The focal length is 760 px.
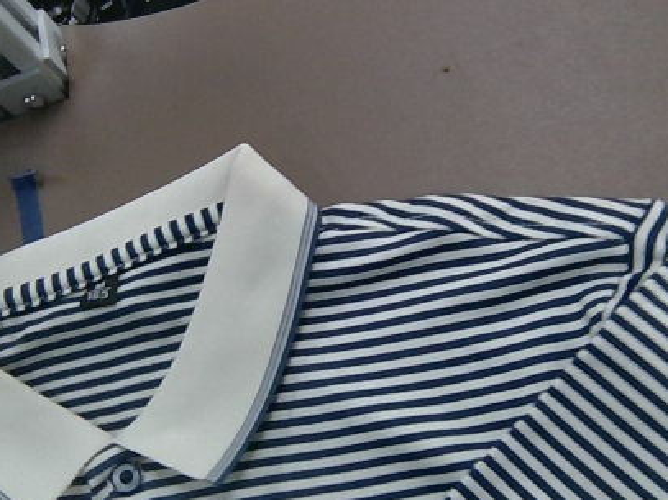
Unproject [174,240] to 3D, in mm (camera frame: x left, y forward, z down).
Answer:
(62, 297, -4)

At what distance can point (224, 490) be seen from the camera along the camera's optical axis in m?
0.27

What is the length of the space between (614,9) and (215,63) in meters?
0.16

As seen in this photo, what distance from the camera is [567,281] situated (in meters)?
0.26

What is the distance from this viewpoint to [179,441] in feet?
0.88

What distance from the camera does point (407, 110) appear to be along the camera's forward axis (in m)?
0.30

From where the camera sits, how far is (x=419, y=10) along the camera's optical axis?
0.32 metres

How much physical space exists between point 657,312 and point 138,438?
0.605 feet

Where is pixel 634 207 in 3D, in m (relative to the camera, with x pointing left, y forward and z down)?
(-0.103, 0.262, -0.015)

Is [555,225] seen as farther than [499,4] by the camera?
No

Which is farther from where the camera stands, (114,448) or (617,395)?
(114,448)

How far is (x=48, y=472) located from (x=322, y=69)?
0.625 ft

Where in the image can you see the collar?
(92, 371)

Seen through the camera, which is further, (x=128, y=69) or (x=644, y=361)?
(x=128, y=69)

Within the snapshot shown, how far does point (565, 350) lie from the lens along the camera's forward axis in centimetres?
25.5

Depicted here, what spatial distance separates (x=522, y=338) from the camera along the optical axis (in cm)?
26.0

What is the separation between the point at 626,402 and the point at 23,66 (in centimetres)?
26.7

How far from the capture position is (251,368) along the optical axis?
273 mm
